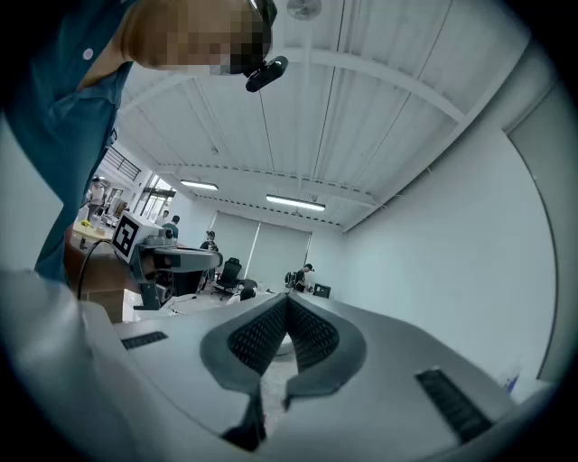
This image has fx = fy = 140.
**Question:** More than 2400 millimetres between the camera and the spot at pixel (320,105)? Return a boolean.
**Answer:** false

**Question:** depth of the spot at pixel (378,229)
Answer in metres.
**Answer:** around 2.274 metres

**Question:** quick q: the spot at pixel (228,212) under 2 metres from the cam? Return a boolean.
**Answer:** false

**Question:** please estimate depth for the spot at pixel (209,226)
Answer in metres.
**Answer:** around 4.225 metres

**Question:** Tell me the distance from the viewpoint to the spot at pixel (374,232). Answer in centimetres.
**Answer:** around 243.1 centimetres

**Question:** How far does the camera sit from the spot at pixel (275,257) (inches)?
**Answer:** around 160.8 inches

